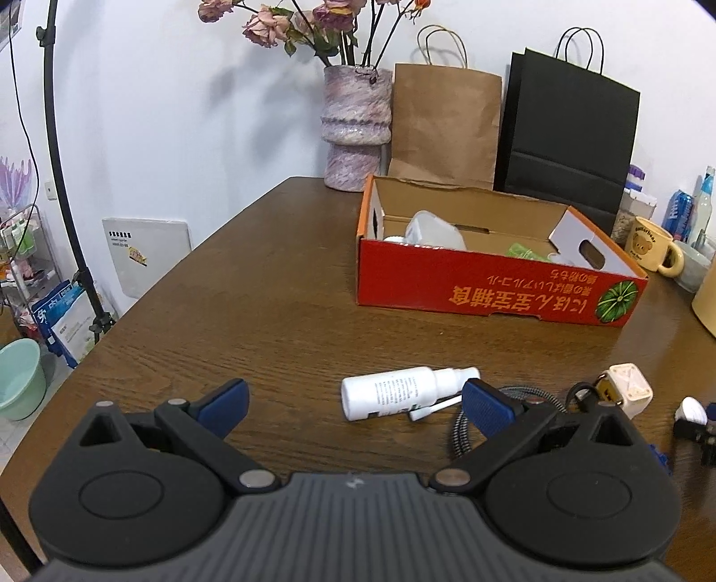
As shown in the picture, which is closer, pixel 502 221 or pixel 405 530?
pixel 405 530

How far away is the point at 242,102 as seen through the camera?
25.43 inches

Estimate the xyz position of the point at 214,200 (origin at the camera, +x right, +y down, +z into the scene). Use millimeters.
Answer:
(-378, -262, 806)

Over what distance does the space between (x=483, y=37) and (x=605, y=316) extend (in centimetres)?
56.3

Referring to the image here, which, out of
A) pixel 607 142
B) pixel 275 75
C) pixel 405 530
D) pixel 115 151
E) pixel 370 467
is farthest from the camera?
pixel 115 151

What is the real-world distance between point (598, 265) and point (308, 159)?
0.615m

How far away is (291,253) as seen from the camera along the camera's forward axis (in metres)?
0.399

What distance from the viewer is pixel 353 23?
1.282 ft

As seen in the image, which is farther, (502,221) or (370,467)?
(502,221)

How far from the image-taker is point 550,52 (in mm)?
450

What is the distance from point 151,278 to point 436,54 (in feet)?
3.543

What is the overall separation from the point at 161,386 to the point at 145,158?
85.7 cm

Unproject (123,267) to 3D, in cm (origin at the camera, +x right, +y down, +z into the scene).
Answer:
(-85.7, -11.4, 101.0)

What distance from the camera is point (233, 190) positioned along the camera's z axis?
0.782 m

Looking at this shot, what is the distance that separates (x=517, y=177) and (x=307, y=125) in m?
0.450

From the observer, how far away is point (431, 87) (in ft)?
1.710

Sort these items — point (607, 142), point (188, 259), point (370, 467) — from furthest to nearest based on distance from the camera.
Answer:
point (607, 142) → point (188, 259) → point (370, 467)

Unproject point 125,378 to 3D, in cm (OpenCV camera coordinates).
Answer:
(-19.0, 6.6, 22.1)

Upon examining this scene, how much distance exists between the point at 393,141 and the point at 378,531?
2.157 ft

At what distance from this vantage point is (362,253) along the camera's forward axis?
0.282 m

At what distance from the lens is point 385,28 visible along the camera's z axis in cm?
50.5

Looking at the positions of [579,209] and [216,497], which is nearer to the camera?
[216,497]

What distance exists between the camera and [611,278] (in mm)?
269
